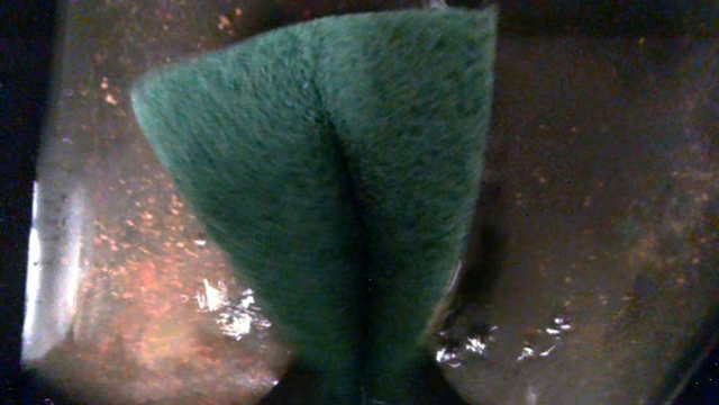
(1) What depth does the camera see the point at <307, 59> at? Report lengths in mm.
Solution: 73 mm.
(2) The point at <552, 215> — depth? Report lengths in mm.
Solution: 86 mm.
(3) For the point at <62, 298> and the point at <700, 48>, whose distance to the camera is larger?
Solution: The point at <62, 298>.
